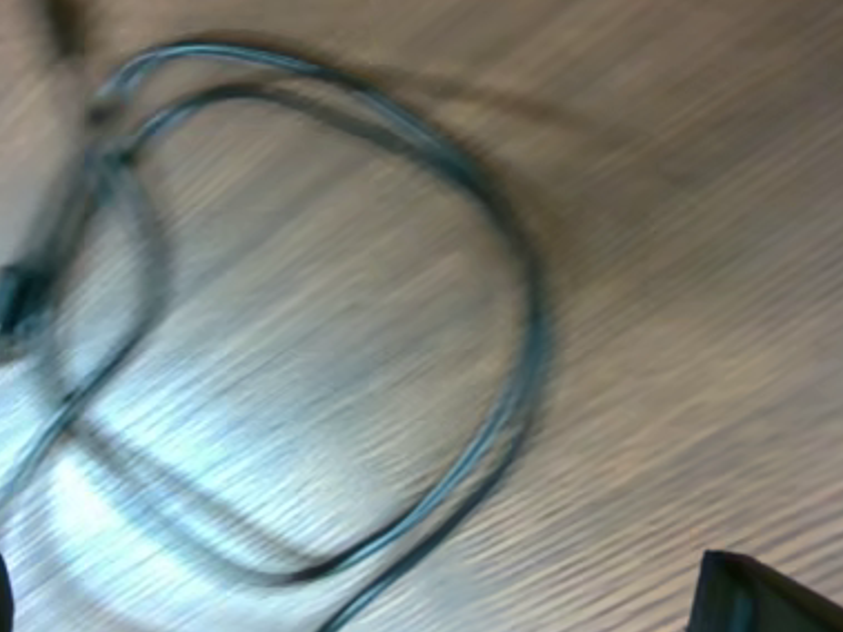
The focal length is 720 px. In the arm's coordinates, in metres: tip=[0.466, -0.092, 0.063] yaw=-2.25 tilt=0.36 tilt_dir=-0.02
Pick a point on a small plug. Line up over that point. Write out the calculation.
Small plug: at (16, 310)
Where the gripper would land: (439, 421)
Offset right in the image ≈ -0.116 m
Offset up in the image ≈ 0.022 m
Image right, in the arm's axes = (cos(yaw), sin(yaw)) = (cos(-2.25), sin(-2.25)) = (-0.628, -0.778)
Image up, in the arm's axes = (-sin(yaw), cos(yaw)) = (0.778, -0.628)
Move = offset right * image right + offset up * image up = -0.116 * (-0.628, -0.778) + 0.022 * (0.778, -0.628) = (0.090, 0.076) m
New position = tip + move = (0.466, -0.092) + (0.090, 0.076) = (0.556, -0.016) m
Length of the move = sqrt(0.090^2 + 0.076^2) = 0.118 m
Already lined up (within 0.02 m)? 0.118 >= 0.02, so no
